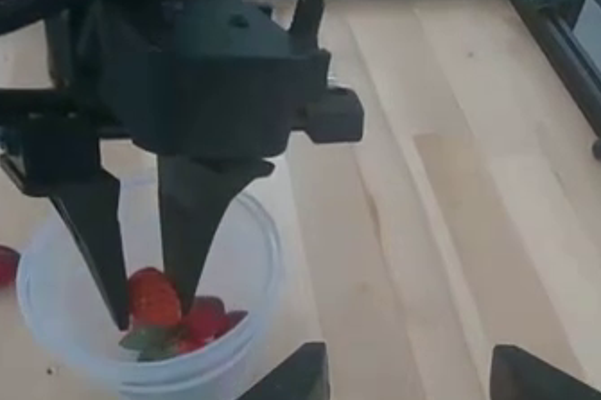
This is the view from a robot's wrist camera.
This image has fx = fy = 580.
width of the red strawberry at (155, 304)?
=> roughly 20 mm
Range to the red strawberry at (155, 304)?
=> The red strawberry at (155, 304) sits about 249 mm away.
